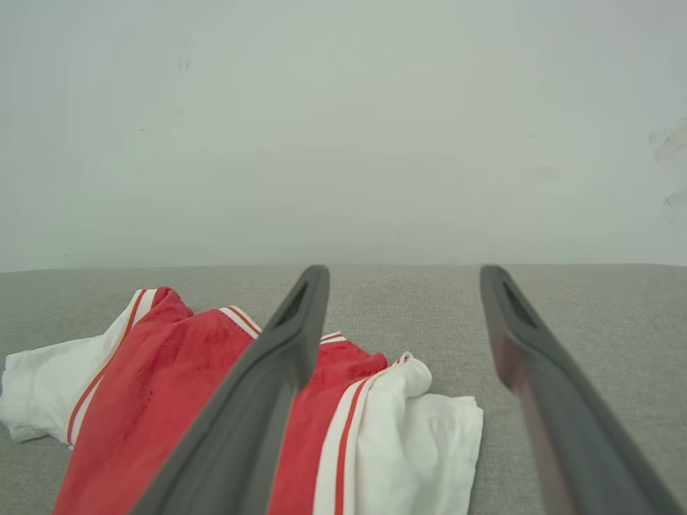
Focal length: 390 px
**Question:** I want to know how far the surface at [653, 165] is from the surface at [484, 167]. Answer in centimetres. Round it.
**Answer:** 25 cm

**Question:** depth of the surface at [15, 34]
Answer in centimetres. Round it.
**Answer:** 66 cm

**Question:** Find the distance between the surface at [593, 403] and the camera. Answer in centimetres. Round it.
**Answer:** 6 cm

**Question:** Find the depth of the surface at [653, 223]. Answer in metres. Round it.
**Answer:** 0.54 m

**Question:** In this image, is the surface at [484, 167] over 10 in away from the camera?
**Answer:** Yes

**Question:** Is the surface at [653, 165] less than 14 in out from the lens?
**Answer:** No

